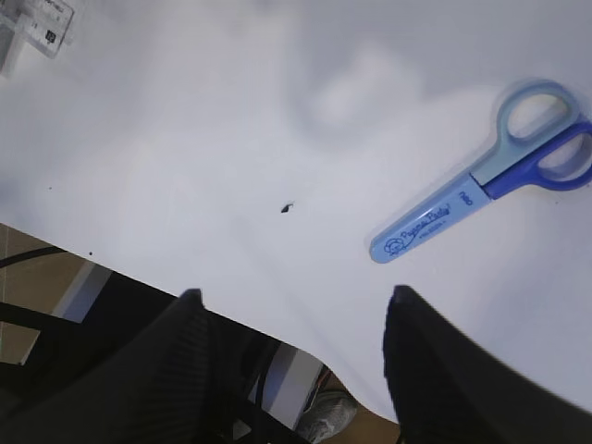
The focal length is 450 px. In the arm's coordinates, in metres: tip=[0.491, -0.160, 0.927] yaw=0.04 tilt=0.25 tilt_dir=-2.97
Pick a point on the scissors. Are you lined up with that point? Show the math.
Scissors: at (509, 166)
Where the gripper would land: (350, 144)
Offset right in the image ≈ 0.076 m
Offset up in the image ≈ -0.002 m
Image right, in the arm's axes = (cos(yaw), sin(yaw)) = (cos(0.04), sin(0.04)) = (0.999, 0.040)
Image up, in the arm's axes = (-sin(yaw), cos(yaw)) = (-0.040, 0.999)
Move = offset right * image right + offset up * image up = 0.076 * (0.999, 0.040) + (-0.002) * (-0.040, 0.999) = (0.076, 0.001) m
Target = tip + move = (0.491, -0.160) + (0.076, 0.001) = (0.567, -0.159) m
Distance to move = sqrt(0.076^2 + 0.001^2) = 0.076 m
Lined up (within 0.02 m)? 0.076 >= 0.02, so no
